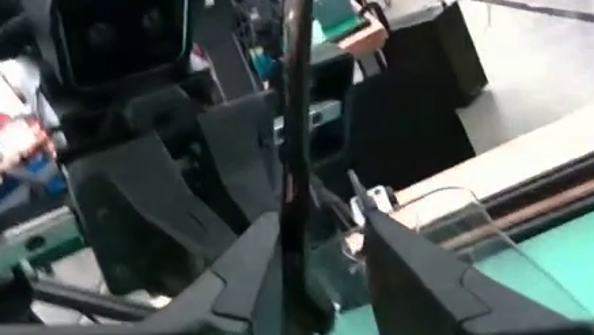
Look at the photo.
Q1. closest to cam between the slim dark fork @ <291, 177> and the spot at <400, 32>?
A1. the slim dark fork @ <291, 177>

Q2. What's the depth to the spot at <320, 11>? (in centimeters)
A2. roughly 211 centimeters

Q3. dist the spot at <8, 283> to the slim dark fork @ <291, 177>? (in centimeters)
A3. roughly 11 centimeters

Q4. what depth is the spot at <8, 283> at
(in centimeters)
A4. roughly 14 centimeters

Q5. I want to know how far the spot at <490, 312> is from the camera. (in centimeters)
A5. roughly 6 centimeters

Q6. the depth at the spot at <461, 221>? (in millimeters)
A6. roughly 506 millimeters

